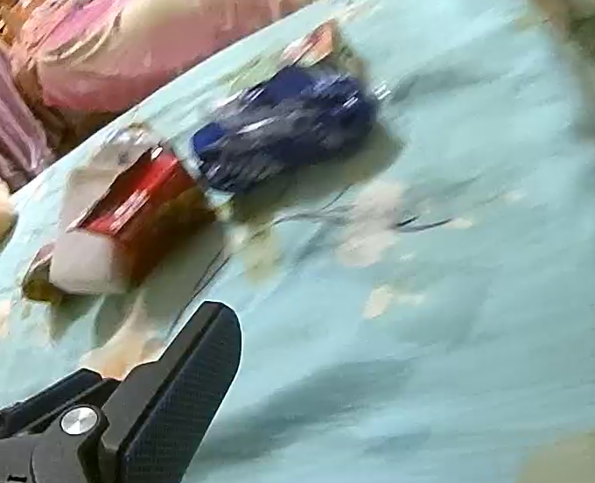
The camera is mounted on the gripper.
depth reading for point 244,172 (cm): 25.9
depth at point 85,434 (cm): 7.7
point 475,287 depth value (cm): 16.9
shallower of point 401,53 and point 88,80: point 401,53
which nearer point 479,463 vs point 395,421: point 479,463
